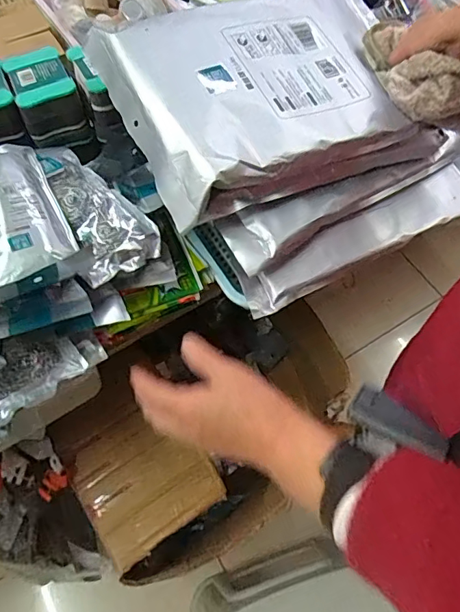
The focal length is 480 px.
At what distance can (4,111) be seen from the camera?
60.9 cm

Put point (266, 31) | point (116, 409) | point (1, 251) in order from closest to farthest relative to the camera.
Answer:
point (1, 251)
point (266, 31)
point (116, 409)

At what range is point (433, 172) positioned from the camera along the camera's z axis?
0.655 metres

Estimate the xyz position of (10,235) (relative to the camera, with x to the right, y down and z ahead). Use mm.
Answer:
(-224, -72, 479)

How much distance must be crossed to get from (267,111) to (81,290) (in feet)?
0.933

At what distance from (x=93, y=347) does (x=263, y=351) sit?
1.934 ft

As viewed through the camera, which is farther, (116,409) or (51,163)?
(116,409)

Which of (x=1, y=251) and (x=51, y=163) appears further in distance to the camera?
(x=51, y=163)

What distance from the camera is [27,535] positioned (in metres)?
0.853

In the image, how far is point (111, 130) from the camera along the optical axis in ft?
2.231

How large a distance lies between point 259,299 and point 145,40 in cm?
33.5

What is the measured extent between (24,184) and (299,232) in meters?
0.322

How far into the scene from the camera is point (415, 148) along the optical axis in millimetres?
615

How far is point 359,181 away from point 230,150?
196 mm

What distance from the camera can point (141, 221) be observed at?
545mm

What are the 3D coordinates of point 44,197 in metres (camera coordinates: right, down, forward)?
(-0.209, -0.123, 0.527)

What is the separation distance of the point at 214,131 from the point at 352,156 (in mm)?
177

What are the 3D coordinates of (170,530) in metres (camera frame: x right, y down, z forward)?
(-0.084, 0.311, 0.689)

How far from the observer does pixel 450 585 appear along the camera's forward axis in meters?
0.247

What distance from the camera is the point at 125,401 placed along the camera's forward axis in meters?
0.763

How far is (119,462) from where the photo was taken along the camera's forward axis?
28.79 inches

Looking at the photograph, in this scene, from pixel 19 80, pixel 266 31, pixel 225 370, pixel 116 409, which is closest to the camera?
pixel 225 370

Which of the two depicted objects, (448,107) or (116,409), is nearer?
(448,107)
